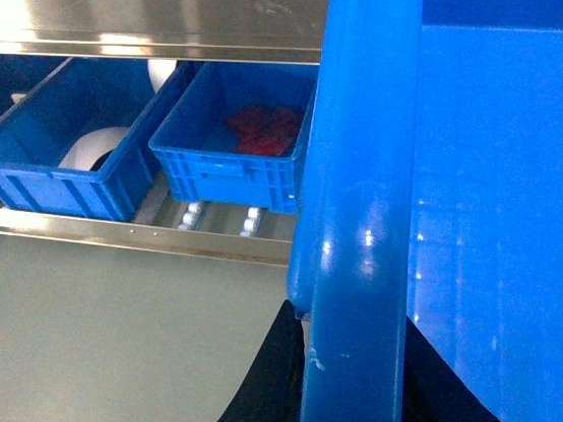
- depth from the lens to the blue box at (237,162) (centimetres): 80.4
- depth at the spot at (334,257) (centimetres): 6.8
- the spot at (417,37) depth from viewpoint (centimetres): 7.7
